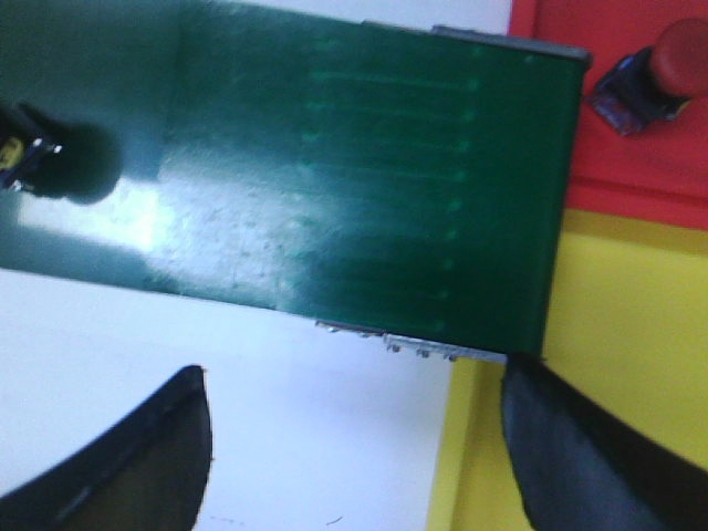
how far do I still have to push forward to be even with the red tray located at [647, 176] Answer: 22.5 cm
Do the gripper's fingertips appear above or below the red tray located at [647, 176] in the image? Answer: Below
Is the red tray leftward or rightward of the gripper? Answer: Right
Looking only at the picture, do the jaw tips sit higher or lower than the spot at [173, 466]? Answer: Higher
